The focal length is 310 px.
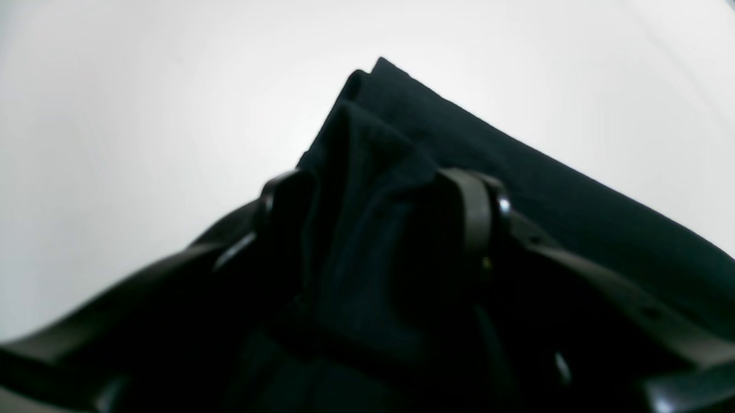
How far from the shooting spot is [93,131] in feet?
0.43

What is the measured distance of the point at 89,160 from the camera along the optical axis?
129 millimetres

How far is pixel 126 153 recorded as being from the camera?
132mm

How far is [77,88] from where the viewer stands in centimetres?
13.4

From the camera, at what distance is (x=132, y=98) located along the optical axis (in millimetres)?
138

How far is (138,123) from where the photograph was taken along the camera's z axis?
13.6 centimetres

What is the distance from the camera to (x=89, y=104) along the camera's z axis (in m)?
0.13

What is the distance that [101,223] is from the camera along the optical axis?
12.3cm
